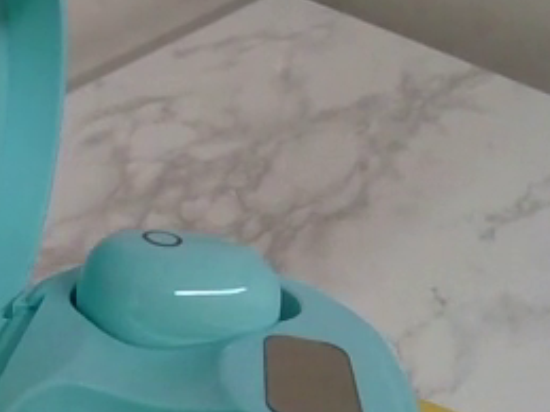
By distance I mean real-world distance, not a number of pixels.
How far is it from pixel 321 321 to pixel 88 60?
2.275 ft

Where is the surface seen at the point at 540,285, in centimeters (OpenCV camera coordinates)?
(16.5, 5.0, 54.0)

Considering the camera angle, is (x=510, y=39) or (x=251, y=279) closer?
(x=251, y=279)

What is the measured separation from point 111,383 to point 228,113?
610 millimetres

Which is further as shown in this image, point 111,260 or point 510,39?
point 510,39

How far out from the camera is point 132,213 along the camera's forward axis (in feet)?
1.87

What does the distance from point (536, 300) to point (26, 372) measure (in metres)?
0.50

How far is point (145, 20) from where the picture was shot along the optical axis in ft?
2.55

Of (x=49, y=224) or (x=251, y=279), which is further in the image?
(x=49, y=224)

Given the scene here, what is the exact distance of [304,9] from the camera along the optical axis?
2.703 ft

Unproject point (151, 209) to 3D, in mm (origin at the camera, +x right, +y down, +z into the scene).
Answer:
(-86, 2, 573)

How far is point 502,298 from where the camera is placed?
0.53m

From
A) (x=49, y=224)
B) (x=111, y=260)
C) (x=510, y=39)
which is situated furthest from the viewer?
(x=510, y=39)

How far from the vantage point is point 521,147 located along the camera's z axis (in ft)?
2.15

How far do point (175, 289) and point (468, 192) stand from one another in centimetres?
55.1

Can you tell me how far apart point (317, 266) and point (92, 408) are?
1.556ft

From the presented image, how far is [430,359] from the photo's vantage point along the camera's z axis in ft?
1.59

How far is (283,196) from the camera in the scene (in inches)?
23.32

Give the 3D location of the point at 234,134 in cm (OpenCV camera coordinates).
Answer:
(-3.3, -5.6, 64.8)

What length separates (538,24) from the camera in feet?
2.54

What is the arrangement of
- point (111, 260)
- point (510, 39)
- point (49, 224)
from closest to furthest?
1. point (111, 260)
2. point (49, 224)
3. point (510, 39)

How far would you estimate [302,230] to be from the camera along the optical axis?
22.31 inches
